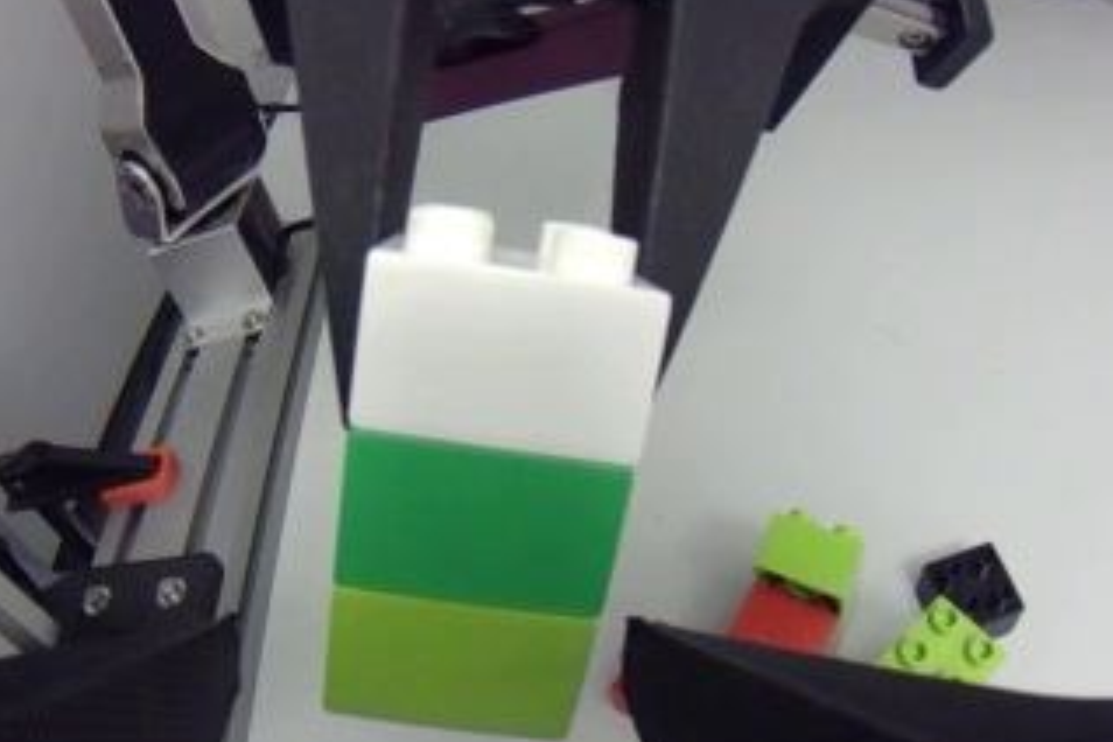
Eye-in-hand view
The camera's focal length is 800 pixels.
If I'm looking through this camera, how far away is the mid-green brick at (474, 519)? 8.6 cm
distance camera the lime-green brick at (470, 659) 9.1 cm
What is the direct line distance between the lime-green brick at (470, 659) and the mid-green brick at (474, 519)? 1.8 cm
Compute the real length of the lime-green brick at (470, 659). 3.1 cm
